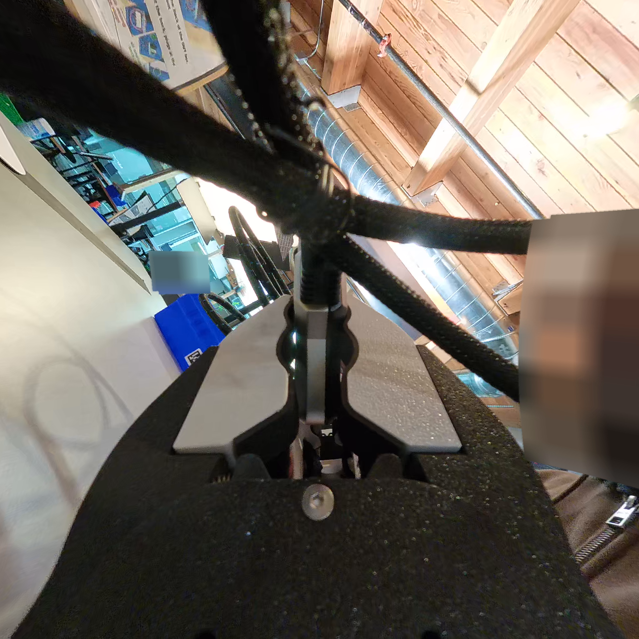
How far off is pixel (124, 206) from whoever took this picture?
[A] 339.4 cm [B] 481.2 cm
[B]
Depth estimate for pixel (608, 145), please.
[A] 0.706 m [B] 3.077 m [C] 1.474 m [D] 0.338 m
[C]
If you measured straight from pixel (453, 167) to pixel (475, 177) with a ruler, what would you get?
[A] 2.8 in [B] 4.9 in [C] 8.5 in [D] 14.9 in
[C]
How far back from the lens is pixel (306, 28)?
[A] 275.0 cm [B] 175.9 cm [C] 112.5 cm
[A]
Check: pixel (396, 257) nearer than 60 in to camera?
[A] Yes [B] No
[B]
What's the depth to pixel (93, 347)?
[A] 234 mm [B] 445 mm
[A]
